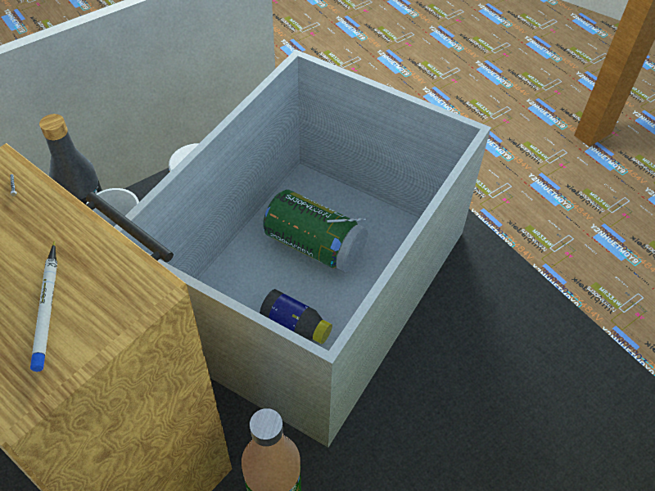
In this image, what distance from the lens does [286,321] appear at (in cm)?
94.2

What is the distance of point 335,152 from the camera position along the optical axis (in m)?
1.097

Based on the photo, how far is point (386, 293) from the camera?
78.2cm

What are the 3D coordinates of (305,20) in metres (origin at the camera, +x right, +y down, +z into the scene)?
(-0.083, -0.862, 2.707)

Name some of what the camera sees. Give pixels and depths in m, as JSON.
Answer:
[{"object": "jar", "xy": [314, 231], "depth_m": 0.991}]

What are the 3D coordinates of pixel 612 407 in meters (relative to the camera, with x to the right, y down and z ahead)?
(0.370, 0.211, 0.914)

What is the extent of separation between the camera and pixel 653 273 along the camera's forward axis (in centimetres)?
200.9

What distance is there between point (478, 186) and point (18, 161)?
5.712 ft

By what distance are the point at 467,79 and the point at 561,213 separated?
652 mm

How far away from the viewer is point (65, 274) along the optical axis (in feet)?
1.839

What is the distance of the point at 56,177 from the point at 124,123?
424mm

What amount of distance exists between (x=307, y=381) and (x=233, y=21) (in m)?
0.818

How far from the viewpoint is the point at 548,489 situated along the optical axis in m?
0.848

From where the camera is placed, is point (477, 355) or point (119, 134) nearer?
point (477, 355)

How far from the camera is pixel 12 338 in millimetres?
525

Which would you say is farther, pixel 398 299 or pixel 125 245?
pixel 398 299

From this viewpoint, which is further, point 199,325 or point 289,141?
point 289,141

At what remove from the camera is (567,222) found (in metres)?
2.118
